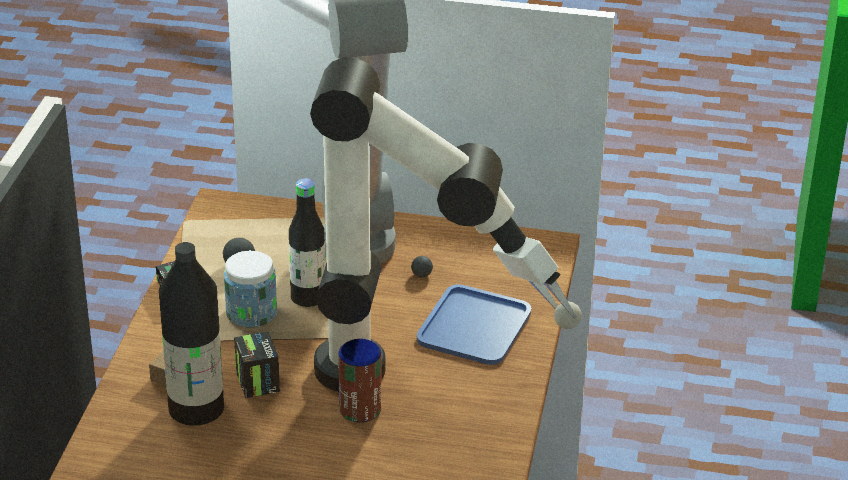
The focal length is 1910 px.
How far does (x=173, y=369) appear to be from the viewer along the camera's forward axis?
2.94 metres

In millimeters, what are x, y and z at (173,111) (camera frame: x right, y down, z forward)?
(-705, -361, 5381)

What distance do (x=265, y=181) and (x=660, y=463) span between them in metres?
1.11

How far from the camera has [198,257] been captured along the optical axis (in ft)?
10.99

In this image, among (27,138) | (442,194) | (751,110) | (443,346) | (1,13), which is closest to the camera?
(442,194)

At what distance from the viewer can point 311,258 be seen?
3182 millimetres

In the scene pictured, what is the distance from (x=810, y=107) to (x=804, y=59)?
273mm

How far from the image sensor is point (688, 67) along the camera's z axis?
18.441 ft

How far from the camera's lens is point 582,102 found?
358.1 cm

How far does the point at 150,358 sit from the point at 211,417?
0.632 feet

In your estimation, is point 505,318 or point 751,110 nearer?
point 505,318

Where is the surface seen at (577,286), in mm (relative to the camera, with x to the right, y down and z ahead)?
(307, 93, 3827)

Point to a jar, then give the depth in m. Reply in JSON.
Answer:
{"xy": [250, 289], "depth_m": 3.138}

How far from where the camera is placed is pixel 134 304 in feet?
15.28

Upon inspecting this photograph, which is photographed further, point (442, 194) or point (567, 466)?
point (567, 466)

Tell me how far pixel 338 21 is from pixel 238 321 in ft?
1.81

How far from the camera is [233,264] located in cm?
315.9

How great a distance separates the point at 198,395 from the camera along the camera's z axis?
295.8cm
